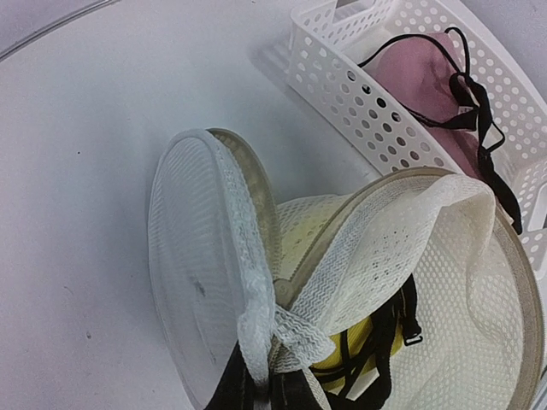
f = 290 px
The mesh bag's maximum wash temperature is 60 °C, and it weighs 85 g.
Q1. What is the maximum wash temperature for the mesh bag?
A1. 60 °C

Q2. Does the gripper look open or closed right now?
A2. Closed on the mesh fabric.

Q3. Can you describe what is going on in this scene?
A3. A dark gripper at the bottom edge is pinching part of a white mesh laundry bag over a plain pale surface. The bag is open and has something yellow with black straps inside. Beside it is a white plastic basket holding a pink item with black straps.

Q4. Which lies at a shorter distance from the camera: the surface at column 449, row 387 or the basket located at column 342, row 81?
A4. The surface at column 449, row 387.

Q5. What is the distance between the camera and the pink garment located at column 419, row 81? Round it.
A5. 26 centimeters.

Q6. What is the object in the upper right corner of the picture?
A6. It is a white plastic basket with round holes in its sides.

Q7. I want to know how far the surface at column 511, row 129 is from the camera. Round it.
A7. 26 centimeters.

